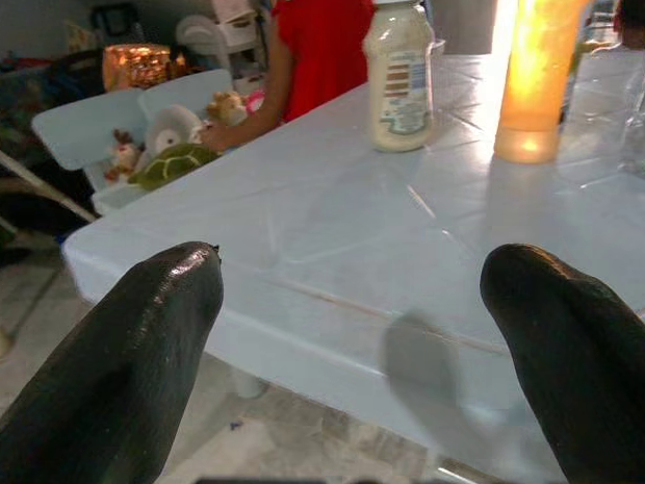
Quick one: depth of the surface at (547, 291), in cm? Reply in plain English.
The surface at (547, 291) lies at roughly 7.7 centimetres from the camera.
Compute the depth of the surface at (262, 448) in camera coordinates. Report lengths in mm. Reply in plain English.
The estimated depth of the surface at (262, 448) from the camera is 902 millimetres.
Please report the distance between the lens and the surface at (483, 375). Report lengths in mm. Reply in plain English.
Along the camera's viewing axis, the surface at (483, 375) is 169 millimetres out.
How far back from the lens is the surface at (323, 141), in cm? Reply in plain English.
Relative to the camera, the surface at (323, 141) sits at a depth of 43.4 centimetres.
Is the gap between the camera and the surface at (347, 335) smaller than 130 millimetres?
No
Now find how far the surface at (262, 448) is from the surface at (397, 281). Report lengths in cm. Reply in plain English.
The straight-line distance between the surface at (397, 281) and the surface at (262, 448) is 81.4 centimetres.
